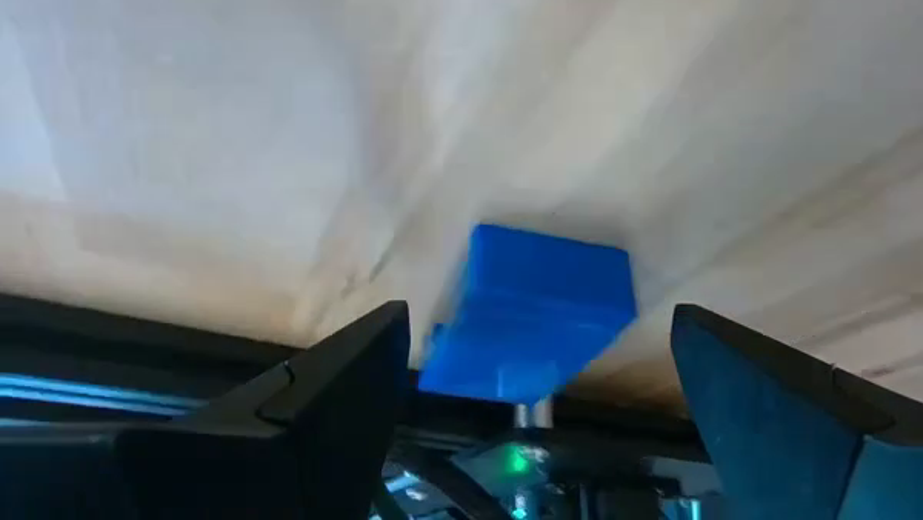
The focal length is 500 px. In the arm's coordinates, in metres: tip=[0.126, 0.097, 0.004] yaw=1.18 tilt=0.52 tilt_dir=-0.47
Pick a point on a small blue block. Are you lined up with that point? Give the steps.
Small blue block: pixel (531, 316)
Spot straight below the gripper: (541, 333)
Error right in the image: about -0.004 m
Error up in the image: about 0.011 m
Image right, in the arm's axes = (cos(yaw), sin(yaw)) = (cos(1.18), sin(1.18)) = (0.381, 0.925)
Image up, in the arm's axes = (-sin(yaw), cos(yaw)) = (-0.925, 0.381)
Move = error right * image right + error up * image up = -0.004 * (0.381, 0.925) + 0.011 * (-0.925, 0.381) = (-0.012, 0.000) m
Target = tip + move = (0.126, 0.097) + (-0.012, 0.000) = (0.114, 0.097) m
Length of the move = sqrt((-0.012)^2 + 0.000^2) = 0.012 m
Lined up (within 0.02 m)? 0.012 < 0.02, so yes
